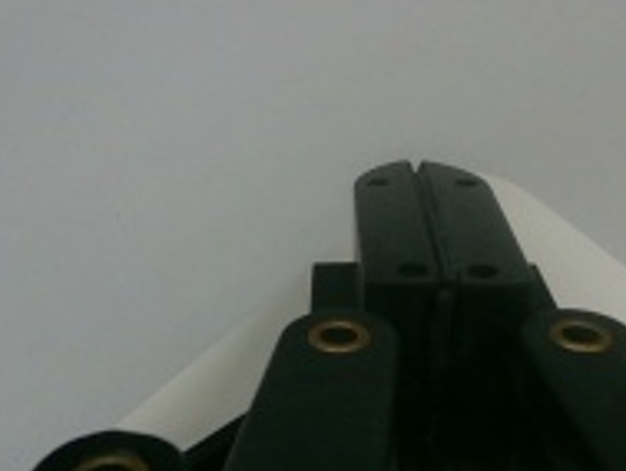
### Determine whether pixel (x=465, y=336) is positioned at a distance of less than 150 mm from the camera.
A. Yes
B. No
A

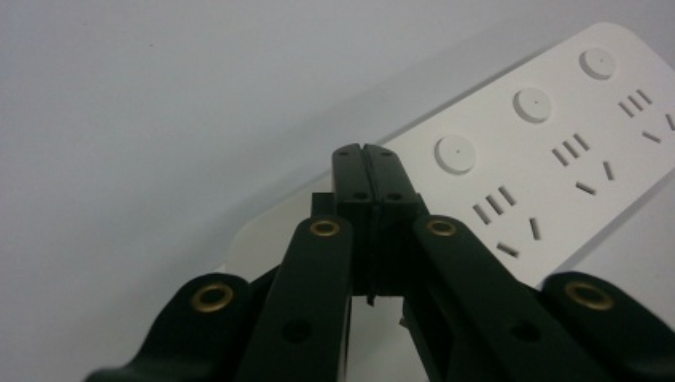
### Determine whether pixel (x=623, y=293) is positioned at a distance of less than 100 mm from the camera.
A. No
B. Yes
B

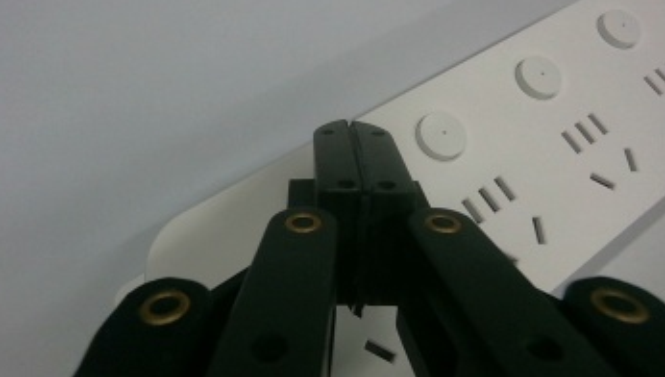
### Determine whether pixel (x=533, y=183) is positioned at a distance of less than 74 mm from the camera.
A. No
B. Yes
A

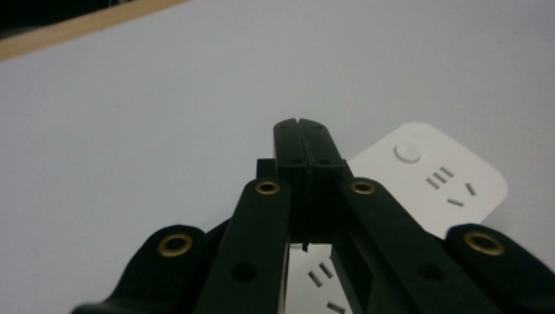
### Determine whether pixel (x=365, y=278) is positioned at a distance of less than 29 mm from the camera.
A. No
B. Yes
A

